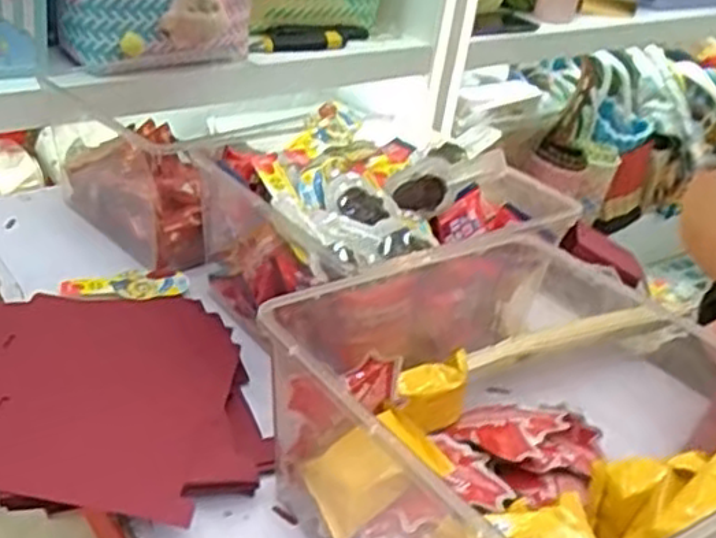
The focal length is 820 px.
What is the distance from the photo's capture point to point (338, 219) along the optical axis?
677 mm

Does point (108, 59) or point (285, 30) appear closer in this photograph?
point (108, 59)

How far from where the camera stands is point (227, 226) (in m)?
0.708

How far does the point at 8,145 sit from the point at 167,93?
221 millimetres

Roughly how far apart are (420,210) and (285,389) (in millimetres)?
249

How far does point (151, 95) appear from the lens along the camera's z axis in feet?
3.312

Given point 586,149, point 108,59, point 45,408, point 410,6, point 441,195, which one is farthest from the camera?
point 586,149

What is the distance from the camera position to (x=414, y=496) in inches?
21.35

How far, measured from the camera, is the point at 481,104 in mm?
1392

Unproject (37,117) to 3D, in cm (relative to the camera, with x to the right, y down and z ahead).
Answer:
(-37.3, -17.7, 91.2)

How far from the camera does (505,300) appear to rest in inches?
28.49

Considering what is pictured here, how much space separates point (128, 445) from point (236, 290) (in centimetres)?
24.4

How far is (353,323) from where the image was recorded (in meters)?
0.624

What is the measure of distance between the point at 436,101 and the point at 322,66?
24.1cm

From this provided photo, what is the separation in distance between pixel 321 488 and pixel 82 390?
0.628 feet

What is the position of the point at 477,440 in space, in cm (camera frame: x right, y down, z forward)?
(8.4, 12.3, 62.0)

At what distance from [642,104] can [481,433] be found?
1244 millimetres

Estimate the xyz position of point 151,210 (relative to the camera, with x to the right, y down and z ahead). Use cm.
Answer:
(-20.9, -5.9, 81.0)

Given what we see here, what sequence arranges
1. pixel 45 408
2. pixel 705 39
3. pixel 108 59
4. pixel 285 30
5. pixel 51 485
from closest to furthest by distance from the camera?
pixel 51 485
pixel 45 408
pixel 108 59
pixel 285 30
pixel 705 39

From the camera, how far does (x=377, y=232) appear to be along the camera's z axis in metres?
0.694

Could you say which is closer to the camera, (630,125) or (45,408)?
(45,408)

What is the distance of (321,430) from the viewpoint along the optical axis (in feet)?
1.869

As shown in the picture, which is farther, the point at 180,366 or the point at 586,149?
the point at 586,149
